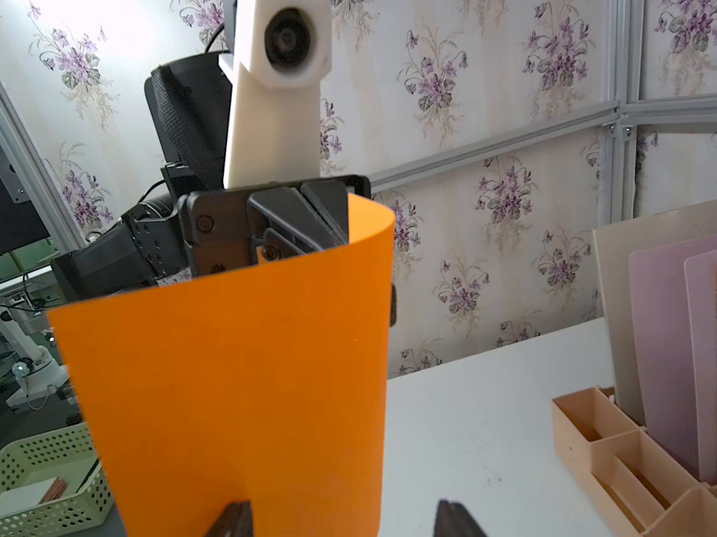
Left/right offset of the paper at <229, 372> with respect to the end effector?
Answer: Left 0.025m.
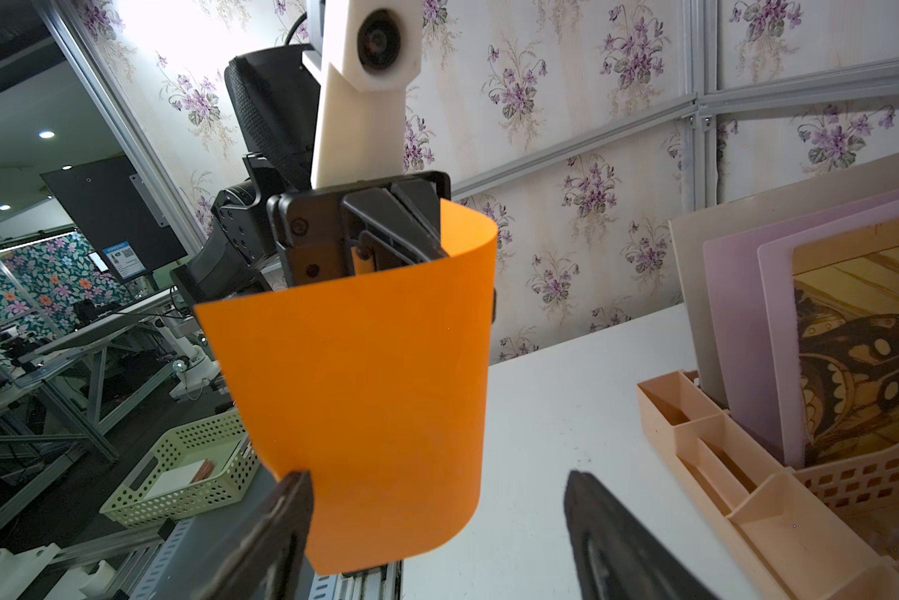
Left/right offset of the orange paper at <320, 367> with respect to the end effector?
Answer: Left 0.030m.
